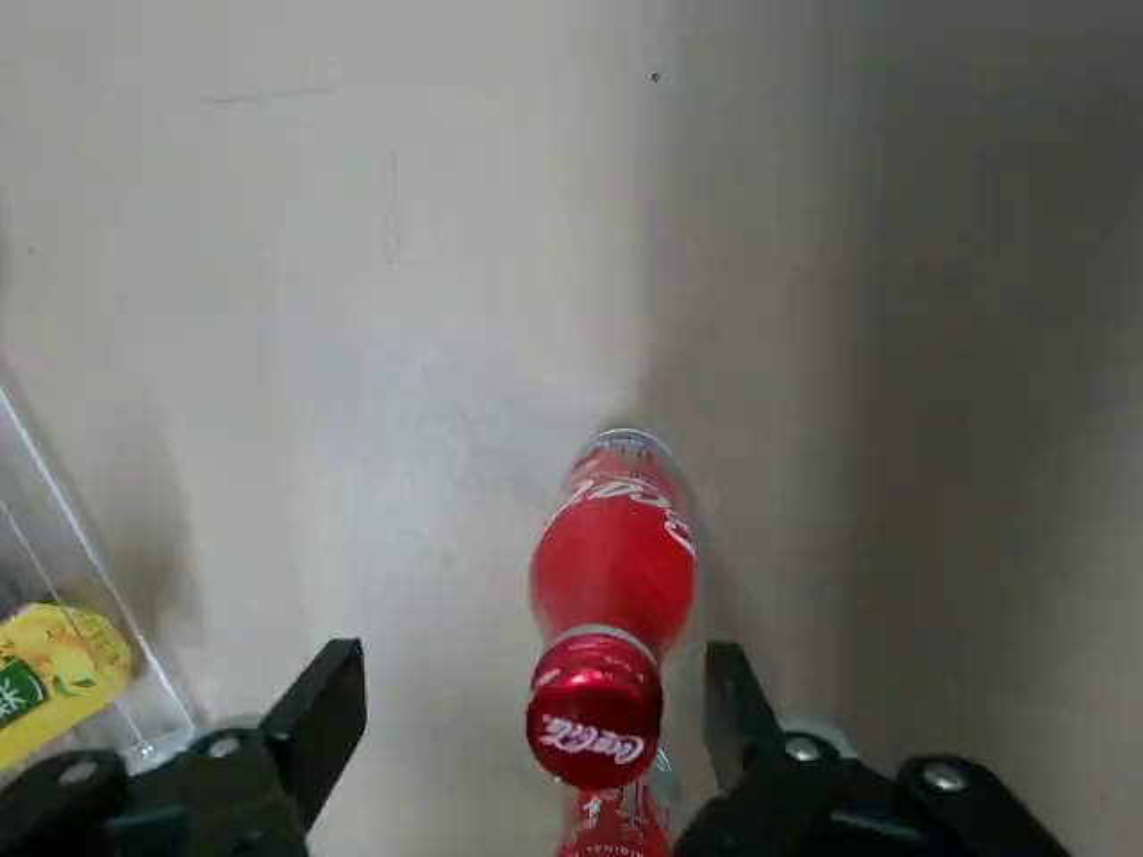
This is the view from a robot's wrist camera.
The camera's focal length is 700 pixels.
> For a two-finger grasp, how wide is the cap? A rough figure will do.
3 cm
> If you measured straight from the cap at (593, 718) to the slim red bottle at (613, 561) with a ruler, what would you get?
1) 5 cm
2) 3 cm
1) 5 cm
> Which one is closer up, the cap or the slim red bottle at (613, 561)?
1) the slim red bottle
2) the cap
2) the cap
